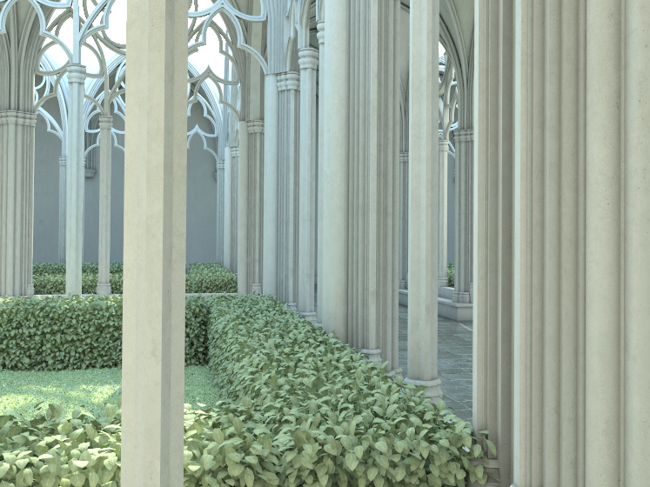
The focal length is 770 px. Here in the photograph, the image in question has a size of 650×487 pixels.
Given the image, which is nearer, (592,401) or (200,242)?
(592,401)

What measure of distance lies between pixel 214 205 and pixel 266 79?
17330 mm

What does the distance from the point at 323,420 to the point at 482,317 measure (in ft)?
2.94

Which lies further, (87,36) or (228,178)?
(228,178)

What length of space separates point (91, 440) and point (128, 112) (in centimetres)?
149

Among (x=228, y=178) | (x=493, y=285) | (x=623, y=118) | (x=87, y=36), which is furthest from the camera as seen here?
(x=228, y=178)

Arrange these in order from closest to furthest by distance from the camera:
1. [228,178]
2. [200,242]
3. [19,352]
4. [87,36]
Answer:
[19,352] → [87,36] → [228,178] → [200,242]

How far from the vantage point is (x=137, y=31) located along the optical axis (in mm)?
2555

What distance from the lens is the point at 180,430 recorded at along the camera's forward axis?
2.61 meters

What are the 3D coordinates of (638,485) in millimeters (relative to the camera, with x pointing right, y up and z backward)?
(1071, -828, -2625)

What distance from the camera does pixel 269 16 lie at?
1103 centimetres

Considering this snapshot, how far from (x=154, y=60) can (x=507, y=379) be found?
1.88m

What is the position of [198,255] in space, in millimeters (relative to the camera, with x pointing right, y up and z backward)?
(-4545, -419, -28005)

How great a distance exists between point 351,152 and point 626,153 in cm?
396

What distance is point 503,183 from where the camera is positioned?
3.18 meters

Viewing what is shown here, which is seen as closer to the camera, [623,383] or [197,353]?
[623,383]

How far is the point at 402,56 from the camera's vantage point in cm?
2036

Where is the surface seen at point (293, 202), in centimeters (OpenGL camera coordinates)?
(-44, 59, -1092)

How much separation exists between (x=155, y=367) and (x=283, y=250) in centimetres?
847

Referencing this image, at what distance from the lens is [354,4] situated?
650 cm

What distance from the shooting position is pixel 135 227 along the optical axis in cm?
256

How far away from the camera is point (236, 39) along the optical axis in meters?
15.6

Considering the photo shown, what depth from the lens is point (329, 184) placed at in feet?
21.5
